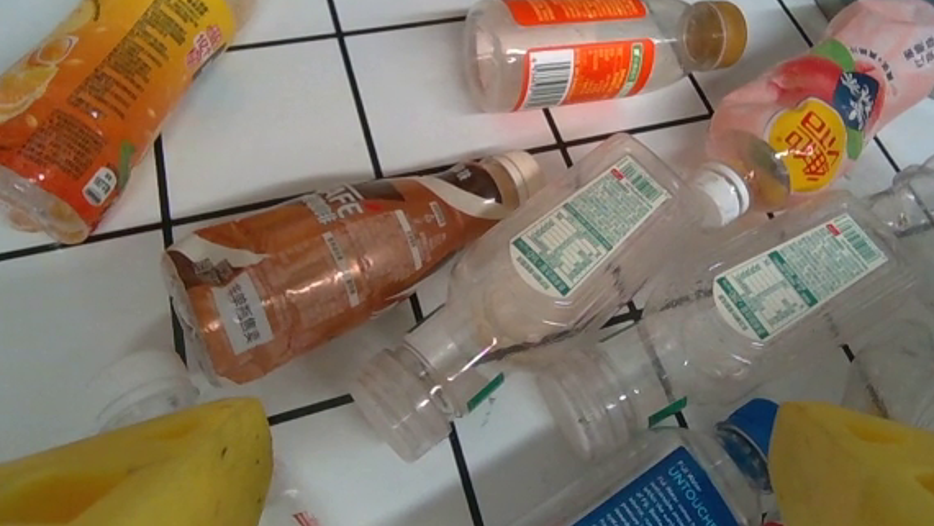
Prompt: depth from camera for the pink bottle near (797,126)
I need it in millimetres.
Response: Roughly 305 mm

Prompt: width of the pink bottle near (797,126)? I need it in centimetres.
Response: Roughly 5.5 cm

